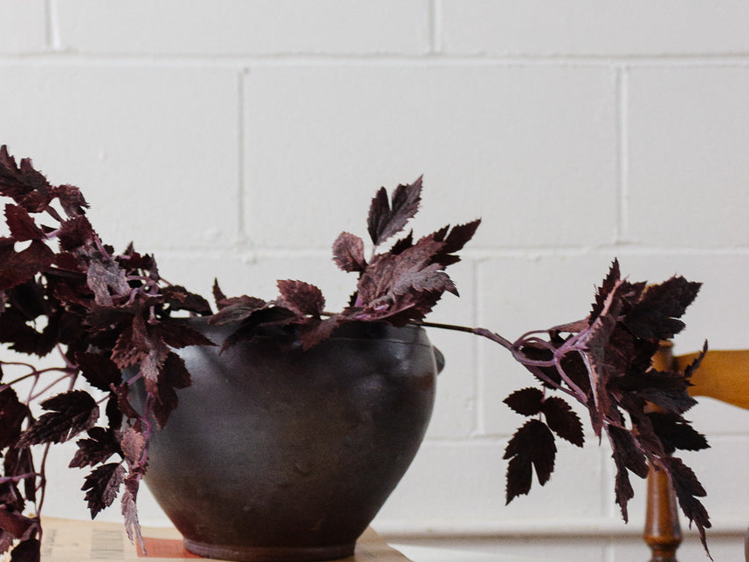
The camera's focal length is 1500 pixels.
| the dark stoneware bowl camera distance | 828 millimeters |
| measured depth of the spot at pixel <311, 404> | 826 millimeters |
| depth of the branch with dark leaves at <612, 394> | 774 millimeters |
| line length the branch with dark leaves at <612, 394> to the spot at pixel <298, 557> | 212 millimeters |
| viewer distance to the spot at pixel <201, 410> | 835 millimeters |
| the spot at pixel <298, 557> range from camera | 870 millimeters |
